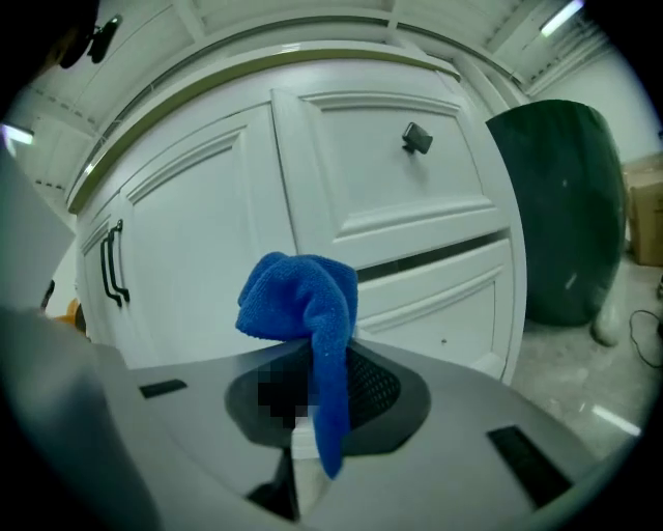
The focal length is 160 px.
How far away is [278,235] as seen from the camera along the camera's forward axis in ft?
0.47

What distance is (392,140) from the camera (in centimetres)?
14.0

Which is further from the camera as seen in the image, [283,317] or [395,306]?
[395,306]

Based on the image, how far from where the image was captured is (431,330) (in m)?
0.16

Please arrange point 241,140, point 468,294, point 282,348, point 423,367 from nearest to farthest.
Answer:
point 423,367 < point 282,348 < point 241,140 < point 468,294

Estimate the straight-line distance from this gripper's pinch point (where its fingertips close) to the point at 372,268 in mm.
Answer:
78

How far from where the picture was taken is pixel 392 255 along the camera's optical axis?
148 mm

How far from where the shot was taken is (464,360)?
0.16m

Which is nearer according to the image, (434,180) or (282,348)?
(282,348)

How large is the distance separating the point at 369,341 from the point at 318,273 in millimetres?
55

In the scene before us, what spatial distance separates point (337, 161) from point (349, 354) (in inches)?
6.42

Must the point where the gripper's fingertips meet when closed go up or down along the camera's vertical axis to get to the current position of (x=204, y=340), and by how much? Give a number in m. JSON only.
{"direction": "down", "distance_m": 0.039}

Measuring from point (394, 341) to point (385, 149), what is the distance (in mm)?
207

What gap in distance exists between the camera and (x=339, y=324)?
0.09 meters

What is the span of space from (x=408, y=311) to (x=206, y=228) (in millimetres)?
234

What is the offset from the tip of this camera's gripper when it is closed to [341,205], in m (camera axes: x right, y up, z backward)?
(0.016, 0.106, -0.036)

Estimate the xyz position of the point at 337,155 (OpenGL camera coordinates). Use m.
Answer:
(0.006, 0.106, -0.138)

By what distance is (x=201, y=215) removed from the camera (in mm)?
139

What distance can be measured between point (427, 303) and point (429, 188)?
4.99 inches

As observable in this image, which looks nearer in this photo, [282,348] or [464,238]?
[282,348]

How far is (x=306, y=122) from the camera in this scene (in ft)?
0.43

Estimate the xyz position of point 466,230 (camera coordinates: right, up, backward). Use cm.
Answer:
(16.3, 3.7, -15.2)

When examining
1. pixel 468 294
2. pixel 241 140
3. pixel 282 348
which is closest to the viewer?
pixel 282 348

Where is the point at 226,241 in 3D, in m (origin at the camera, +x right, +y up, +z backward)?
(-0.107, 0.021, -0.142)

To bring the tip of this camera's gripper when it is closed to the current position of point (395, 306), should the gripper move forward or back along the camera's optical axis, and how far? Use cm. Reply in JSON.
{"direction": "forward", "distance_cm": 4.5}

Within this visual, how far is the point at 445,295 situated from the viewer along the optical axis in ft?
0.51

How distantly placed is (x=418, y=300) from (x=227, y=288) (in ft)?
0.66
